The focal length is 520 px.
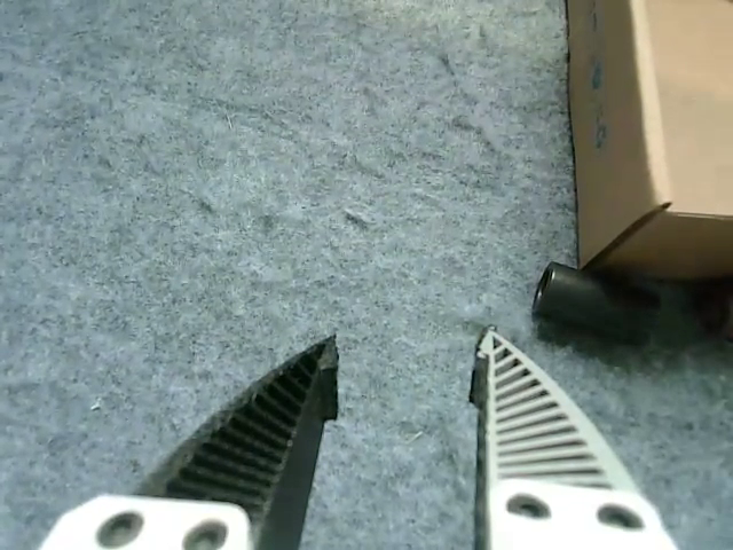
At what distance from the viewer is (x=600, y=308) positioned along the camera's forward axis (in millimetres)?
161

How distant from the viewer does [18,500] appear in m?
0.162

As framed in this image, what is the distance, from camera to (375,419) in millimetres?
166

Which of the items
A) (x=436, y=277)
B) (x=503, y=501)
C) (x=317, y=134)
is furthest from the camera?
(x=317, y=134)

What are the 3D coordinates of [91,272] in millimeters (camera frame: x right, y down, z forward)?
(-98, -1, 186)

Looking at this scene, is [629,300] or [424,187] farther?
[424,187]

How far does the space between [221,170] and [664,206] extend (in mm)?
148

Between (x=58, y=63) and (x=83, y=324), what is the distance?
0.117 m

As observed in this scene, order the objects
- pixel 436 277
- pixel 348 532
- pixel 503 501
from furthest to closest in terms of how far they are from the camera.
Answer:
pixel 436 277, pixel 348 532, pixel 503 501

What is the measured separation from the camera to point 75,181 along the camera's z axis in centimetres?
19.9

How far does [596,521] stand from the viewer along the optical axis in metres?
0.074

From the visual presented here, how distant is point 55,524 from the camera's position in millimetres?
160

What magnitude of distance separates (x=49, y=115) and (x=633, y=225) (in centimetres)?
21.8

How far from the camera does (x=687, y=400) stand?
0.539 ft

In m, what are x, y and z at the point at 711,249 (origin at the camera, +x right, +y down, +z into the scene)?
(0.098, -0.007, 0.147)

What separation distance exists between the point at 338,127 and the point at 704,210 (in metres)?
0.127

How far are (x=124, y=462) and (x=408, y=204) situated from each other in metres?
0.128

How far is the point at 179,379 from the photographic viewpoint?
0.172m

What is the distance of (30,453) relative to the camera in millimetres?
166

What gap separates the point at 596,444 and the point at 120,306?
0.512ft

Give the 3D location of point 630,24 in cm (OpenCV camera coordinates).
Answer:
(7.8, -7.3, 15.2)

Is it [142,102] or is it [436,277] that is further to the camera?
[142,102]

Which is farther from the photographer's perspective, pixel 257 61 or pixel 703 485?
pixel 257 61
